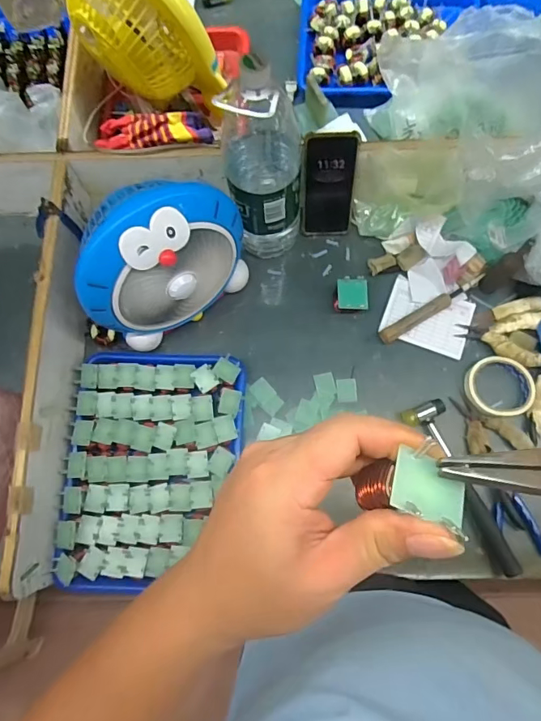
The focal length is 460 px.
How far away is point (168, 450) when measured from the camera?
2.157 ft

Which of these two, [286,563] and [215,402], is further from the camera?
[215,402]

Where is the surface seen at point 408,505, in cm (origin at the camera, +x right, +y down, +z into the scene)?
(5.8, 6.1, 19.4)

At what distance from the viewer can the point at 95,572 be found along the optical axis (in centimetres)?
61.6

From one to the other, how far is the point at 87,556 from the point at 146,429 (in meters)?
0.182

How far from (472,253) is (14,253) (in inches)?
29.92

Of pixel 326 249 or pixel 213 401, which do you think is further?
pixel 326 249

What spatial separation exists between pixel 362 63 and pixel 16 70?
0.629m

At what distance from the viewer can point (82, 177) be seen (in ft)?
2.467

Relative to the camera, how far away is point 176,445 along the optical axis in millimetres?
660

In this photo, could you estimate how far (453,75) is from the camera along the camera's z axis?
2.167 ft

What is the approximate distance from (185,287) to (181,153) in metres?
0.247

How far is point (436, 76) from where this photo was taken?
668mm

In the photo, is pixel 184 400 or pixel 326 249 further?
pixel 326 249

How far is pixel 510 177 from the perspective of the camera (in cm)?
57.7

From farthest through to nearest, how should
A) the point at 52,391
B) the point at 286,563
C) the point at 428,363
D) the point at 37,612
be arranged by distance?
the point at 37,612 > the point at 428,363 > the point at 52,391 > the point at 286,563

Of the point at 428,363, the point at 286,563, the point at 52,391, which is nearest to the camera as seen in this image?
the point at 286,563

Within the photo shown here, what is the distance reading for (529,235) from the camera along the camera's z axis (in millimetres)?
614

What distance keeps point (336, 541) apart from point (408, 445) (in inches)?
2.18

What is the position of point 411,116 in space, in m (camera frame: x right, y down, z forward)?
(0.214, -0.371, 0.703)

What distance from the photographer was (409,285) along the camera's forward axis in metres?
0.746

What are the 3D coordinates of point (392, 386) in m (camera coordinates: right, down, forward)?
(0.189, 0.041, 0.718)

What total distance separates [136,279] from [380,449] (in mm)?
453
